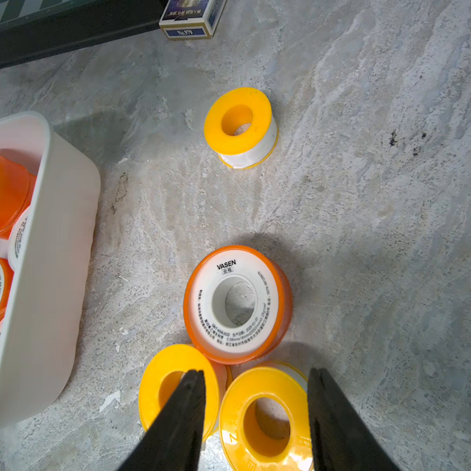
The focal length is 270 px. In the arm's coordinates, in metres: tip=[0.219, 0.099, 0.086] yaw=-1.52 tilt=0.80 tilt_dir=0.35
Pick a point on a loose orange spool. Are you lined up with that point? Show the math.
Loose orange spool: at (238, 303)
Going straight down, the gripper lands at: (289, 355)
Gap right in the picture: about -0.035 m
Gap up in the picture: about 0.031 m
Picture right, in the arm's axes = (cos(yaw), sin(yaw)) = (cos(-1.52), sin(-1.52)) = (0.051, -0.999)
Picture up, in the arm's axes = (-sin(yaw), cos(yaw)) = (0.999, 0.051)
Move = gap right * picture right + gap up * picture up = -0.035 * (0.051, -0.999) + 0.031 * (0.999, 0.051) = (0.029, 0.037) m
Goal = tip + move = (0.219, 0.099) + (0.029, 0.037) = (0.248, 0.136) m
Distance to move = sqrt(0.029^2 + 0.037^2) = 0.047 m
Lined up (within 0.02 m)? 0.047 >= 0.02, so no
